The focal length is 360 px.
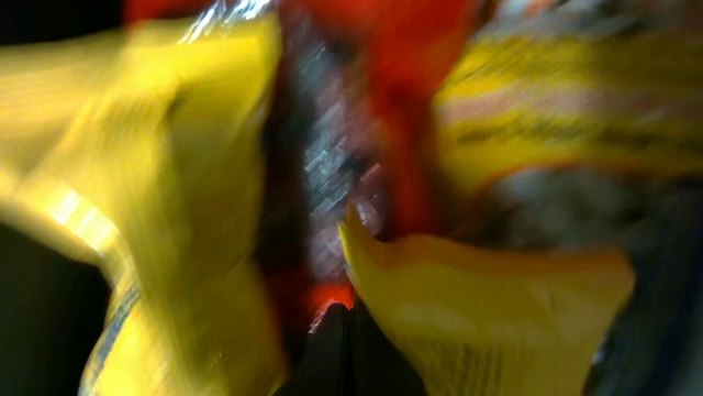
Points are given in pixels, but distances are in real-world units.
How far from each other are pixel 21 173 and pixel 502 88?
10.6 cm

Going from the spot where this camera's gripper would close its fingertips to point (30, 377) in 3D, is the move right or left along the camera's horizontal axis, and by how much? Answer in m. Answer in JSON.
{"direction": "left", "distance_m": 0.078}

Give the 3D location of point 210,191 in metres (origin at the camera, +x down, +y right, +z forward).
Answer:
(-0.001, -0.029, 0.074)

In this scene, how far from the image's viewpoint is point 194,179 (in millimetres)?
70

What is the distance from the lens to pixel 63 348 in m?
0.091

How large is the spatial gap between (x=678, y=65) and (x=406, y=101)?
0.224ft

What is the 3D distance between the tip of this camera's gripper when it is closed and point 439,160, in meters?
0.052

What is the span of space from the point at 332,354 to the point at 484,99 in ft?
0.239

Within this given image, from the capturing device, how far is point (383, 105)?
3.42 inches

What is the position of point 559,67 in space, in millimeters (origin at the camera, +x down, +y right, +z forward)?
(-33, 55, 91)

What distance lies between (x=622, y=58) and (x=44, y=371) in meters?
0.166

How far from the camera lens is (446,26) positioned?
8.3 cm

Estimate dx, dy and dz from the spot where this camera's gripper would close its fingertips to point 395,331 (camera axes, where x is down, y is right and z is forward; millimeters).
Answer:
(-4, 11, -13)

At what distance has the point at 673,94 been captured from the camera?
0.088m

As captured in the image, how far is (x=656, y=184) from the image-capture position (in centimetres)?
8.8

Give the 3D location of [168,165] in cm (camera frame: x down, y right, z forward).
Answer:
(-0.6, -3.3, 6.6)

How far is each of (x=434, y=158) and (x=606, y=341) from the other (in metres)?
0.067

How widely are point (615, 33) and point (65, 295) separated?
157mm

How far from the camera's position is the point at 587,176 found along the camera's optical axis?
0.297ft

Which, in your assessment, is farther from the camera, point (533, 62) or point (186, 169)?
point (533, 62)

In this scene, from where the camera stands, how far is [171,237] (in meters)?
0.070

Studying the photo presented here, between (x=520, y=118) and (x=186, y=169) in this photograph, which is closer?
(x=186, y=169)

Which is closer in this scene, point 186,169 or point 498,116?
point 186,169

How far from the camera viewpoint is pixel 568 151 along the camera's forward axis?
0.296 feet
